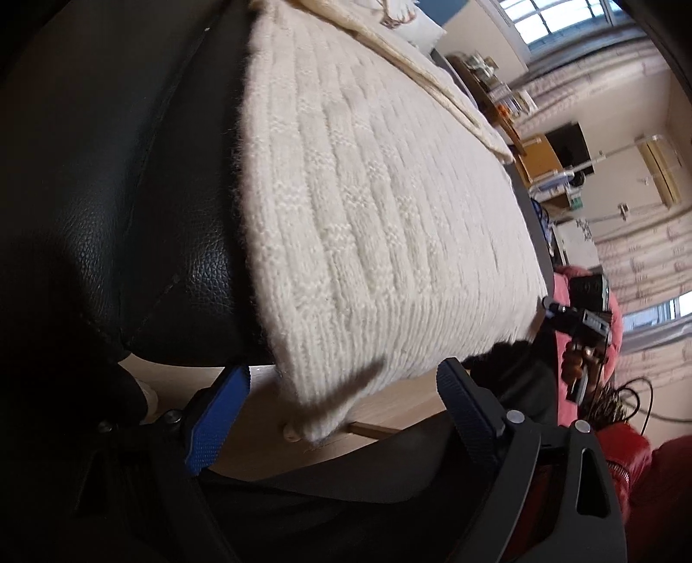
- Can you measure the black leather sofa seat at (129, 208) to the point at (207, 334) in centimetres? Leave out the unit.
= 6.1
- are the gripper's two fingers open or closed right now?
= open
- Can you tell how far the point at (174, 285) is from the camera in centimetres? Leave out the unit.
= 8.3
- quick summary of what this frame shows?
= A wrist-camera view of a gripper near a cream ribbed knit laid over black leather furniture, with a room with curtains and windows in the background.
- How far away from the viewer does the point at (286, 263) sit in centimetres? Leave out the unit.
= 9.5
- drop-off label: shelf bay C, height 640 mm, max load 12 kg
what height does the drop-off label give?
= 640 mm
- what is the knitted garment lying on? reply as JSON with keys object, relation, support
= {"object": "cream knitted garment", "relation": "on", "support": "black leather seat"}
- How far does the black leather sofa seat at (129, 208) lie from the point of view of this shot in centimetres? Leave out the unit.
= 7.7
